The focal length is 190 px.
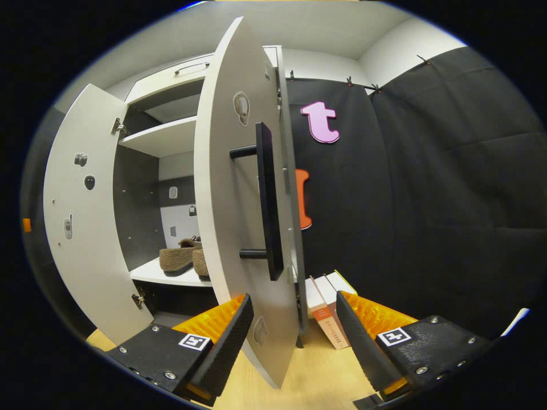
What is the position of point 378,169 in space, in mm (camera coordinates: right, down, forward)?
(600, -236, 919)

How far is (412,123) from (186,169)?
1.220m

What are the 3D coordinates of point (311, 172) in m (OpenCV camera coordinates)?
(0.190, -0.186, 0.900)

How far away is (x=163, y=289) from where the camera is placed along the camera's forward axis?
1.889 feet

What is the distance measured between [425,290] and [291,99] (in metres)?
1.459

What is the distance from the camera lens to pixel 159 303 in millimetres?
506

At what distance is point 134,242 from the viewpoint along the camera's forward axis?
1.651 ft

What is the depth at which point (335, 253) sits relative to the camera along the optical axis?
2.923 ft

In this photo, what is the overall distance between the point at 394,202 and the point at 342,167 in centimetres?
41.3

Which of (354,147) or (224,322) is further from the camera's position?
(354,147)

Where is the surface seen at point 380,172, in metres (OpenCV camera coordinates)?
(0.620, -0.222, 0.919)

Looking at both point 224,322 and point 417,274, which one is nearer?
point 224,322

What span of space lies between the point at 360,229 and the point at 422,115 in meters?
0.833

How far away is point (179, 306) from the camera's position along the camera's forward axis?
534 mm

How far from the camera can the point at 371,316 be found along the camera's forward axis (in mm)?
86

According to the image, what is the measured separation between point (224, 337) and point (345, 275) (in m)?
0.987

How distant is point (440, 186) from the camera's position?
1.994 feet

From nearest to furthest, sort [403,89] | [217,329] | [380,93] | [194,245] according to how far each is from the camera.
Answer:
[217,329] → [194,245] → [403,89] → [380,93]

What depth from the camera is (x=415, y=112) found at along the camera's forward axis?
2.217 feet

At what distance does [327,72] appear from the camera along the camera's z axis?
3.190 ft

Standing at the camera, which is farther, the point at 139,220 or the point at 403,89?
the point at 403,89

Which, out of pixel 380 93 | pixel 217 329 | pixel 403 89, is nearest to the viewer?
pixel 217 329

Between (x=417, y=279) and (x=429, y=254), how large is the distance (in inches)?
7.23
